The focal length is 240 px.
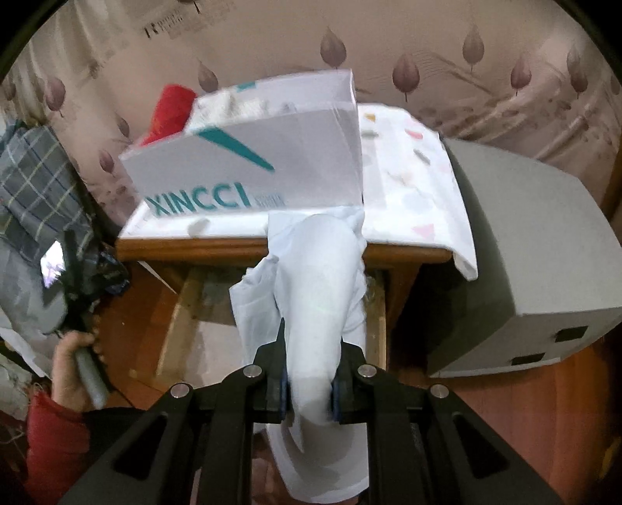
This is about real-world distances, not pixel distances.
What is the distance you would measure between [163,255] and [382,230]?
0.899 ft

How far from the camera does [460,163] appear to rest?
13.33 inches

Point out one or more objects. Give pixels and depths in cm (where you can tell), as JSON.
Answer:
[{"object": "red garment", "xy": [168, 112], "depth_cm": 23.1}, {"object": "grey box", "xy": [524, 252]}, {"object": "white XINCCI shoebox", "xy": [248, 170], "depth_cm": 22.4}]

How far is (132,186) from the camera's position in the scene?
59.3cm

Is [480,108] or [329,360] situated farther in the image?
[480,108]

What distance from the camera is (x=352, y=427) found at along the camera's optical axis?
85mm

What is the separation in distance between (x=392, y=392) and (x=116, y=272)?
1163 mm

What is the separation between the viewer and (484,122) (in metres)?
0.345

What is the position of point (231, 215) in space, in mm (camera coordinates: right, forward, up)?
(-94, 276, 58)

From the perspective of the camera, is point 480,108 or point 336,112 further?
point 480,108

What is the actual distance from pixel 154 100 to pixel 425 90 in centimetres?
65.8

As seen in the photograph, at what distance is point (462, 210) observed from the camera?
0.265 meters

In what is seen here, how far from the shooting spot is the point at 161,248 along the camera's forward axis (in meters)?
0.279

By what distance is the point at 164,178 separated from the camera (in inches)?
9.57

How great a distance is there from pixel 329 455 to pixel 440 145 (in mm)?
475

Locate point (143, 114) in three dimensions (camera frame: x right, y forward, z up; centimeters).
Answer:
(-45.2, 43.9, 40.5)

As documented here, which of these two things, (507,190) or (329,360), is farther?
(507,190)

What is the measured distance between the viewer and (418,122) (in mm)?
379
